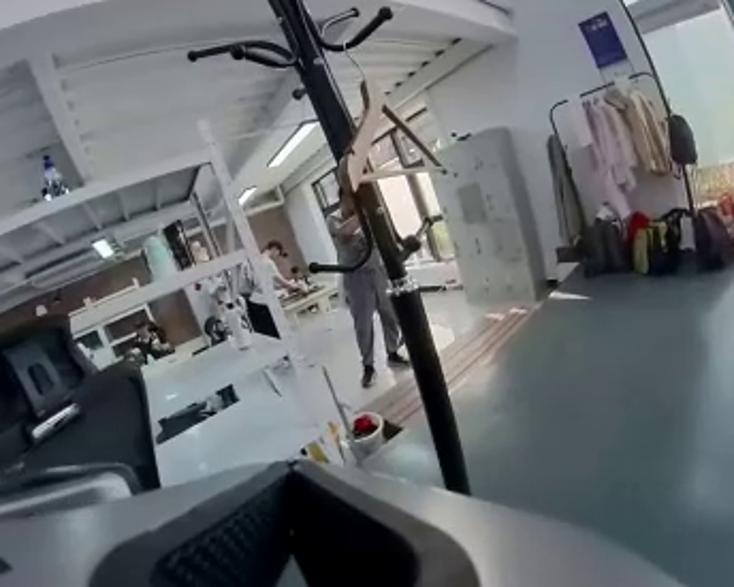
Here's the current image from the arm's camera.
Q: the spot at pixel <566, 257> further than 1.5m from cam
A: yep
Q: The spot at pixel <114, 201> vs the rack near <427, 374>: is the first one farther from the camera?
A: yep
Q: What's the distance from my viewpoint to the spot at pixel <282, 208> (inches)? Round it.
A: ~187in
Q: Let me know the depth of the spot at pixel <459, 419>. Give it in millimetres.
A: ~1692mm
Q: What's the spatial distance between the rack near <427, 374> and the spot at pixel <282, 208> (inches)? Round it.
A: ~184in
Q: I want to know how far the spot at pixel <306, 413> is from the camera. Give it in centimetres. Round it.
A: ~142cm
